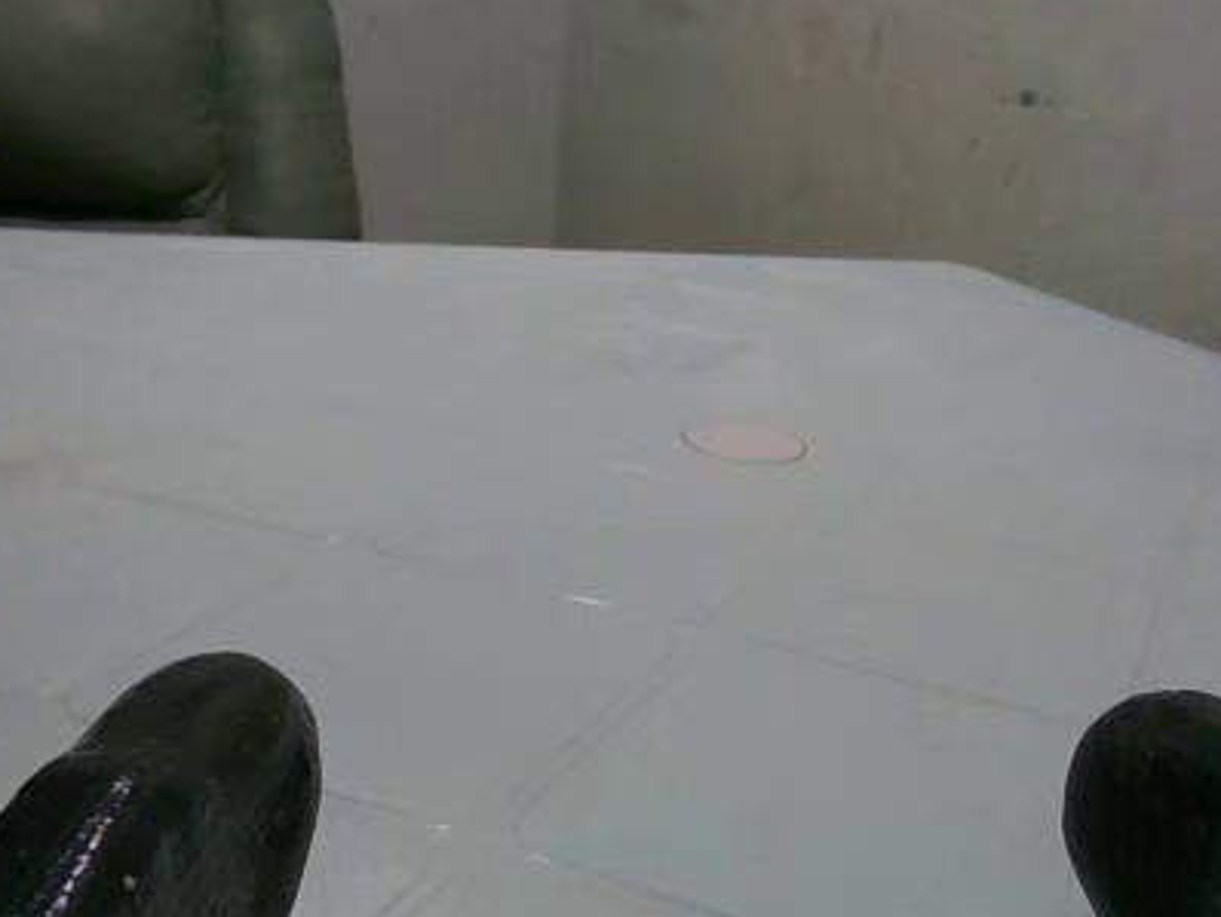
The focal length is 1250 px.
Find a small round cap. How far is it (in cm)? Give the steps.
Position in the image: (743, 440)
Edge pixels: (685, 435), (807, 450)
Apparent span = sqrt((807 - 685)**2 + (450 - 435)**2) = 123 px
True span ~ 4.9 cm
Depth = focal length * true span / apparent span = 1250 * 4.9 / 123 = 49.8 cm
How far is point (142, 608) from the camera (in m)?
0.330
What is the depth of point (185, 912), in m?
0.074
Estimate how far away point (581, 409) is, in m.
0.525
